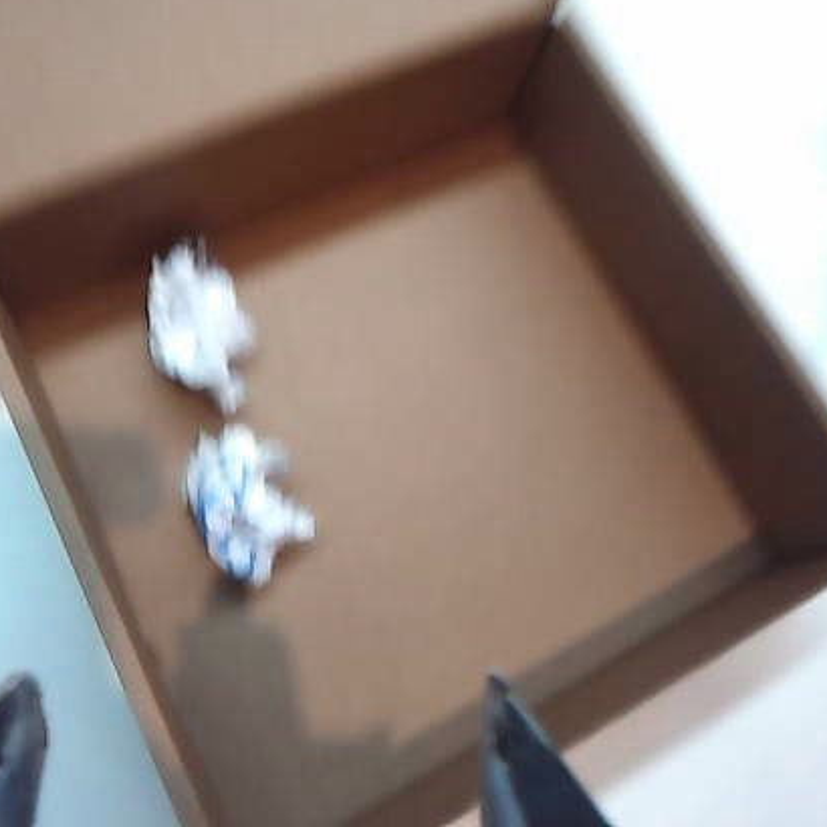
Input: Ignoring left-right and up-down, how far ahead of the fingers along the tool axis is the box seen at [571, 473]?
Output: 19.0 centimetres.
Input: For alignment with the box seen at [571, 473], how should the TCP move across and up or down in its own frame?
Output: 8.3 centimetres right, 11.1 centimetres down.
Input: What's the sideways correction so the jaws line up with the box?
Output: 8.3 centimetres right.
